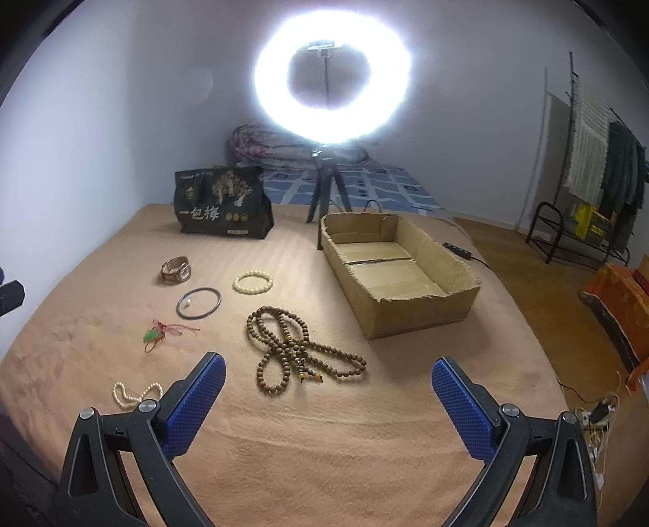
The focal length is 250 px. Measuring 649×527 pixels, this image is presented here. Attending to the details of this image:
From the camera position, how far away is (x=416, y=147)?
1468mm

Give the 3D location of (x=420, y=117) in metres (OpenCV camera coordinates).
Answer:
(0.635, -1.109, 1.336)

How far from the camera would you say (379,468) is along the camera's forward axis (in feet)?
0.554

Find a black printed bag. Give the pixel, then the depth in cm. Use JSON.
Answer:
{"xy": [221, 207], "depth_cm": 48.4}

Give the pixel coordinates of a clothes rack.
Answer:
[596, 162]

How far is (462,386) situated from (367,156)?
125.1cm

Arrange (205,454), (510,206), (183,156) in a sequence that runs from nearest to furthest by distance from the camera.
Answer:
(205,454)
(183,156)
(510,206)

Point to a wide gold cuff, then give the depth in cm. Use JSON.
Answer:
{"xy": [175, 270], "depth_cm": 39.2}

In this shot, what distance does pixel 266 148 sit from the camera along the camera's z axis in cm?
110.3

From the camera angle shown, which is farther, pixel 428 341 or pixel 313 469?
pixel 428 341

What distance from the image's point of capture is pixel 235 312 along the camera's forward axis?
31.9 cm

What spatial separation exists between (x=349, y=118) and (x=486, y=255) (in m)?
1.267

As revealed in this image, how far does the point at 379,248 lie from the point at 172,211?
60.9 centimetres

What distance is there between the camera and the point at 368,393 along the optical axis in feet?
0.771

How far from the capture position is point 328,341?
0.290 m

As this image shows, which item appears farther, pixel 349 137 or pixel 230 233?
pixel 230 233

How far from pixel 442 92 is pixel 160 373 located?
6.428 ft

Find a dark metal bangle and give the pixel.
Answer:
[199, 303]

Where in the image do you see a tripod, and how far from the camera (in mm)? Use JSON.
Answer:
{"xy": [325, 190], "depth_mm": 463}

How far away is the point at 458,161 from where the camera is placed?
148.1 cm

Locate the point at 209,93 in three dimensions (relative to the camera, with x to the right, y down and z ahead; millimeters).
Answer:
(-535, -862, 806)

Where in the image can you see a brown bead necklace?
(292, 353)

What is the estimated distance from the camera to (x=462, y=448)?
0.576ft
